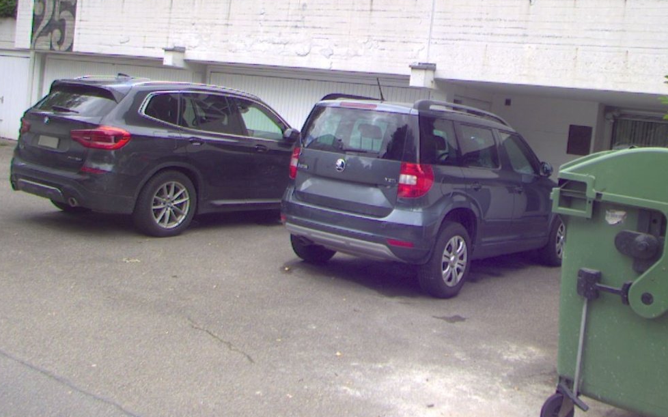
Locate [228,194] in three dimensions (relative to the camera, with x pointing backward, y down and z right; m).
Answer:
(-8.15, -0.17, -1.23)

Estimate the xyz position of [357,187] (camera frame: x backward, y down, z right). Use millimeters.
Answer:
(-5891, -181, 214)

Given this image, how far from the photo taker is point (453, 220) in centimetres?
631

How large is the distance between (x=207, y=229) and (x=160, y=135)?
1483 millimetres

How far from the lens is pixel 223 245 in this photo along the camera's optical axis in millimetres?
7423

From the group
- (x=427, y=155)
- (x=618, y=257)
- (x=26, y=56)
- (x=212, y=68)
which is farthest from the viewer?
(x=26, y=56)

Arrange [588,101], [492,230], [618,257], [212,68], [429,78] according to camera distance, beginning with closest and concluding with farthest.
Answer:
1. [618,257]
2. [492,230]
3. [429,78]
4. [588,101]
5. [212,68]

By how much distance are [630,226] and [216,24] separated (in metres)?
10.4

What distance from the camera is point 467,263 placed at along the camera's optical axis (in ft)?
20.1

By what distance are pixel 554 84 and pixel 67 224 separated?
20.2 ft

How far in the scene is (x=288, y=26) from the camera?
11.3 m

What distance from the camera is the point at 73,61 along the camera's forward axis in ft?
52.3

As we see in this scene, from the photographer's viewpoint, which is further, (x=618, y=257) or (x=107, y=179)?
(x=107, y=179)

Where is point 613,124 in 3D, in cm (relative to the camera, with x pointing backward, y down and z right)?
(-1070, -133, 463)

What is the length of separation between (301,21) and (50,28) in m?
7.11

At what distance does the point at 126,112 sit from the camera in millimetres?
7111

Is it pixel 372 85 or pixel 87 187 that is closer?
pixel 87 187

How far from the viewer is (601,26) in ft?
26.9

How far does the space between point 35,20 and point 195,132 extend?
998 centimetres

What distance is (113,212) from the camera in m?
7.04

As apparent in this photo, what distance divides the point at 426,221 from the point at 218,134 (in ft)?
11.0

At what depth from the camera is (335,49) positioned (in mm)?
10735

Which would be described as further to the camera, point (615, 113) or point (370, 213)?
point (615, 113)
